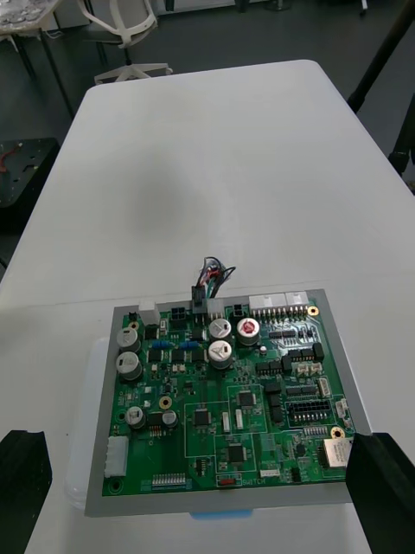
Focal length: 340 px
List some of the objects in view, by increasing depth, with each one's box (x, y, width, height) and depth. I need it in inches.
green circuit board: [103, 299, 251, 197]; 9.5 in
white office chair: [78, 0, 95, 85]; 101.2 in

